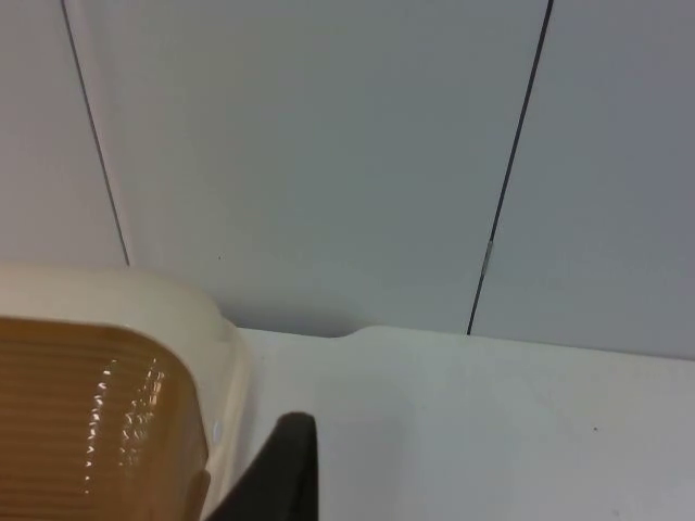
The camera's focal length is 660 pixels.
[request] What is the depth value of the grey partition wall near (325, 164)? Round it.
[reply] around 63 cm
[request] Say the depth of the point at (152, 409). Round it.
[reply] around 43 cm
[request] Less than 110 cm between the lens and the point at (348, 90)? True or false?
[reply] true
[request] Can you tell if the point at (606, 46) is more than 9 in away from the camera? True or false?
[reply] true
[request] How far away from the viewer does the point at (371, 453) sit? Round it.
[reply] around 65 cm
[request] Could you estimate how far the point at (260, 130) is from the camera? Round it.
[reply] around 61 cm
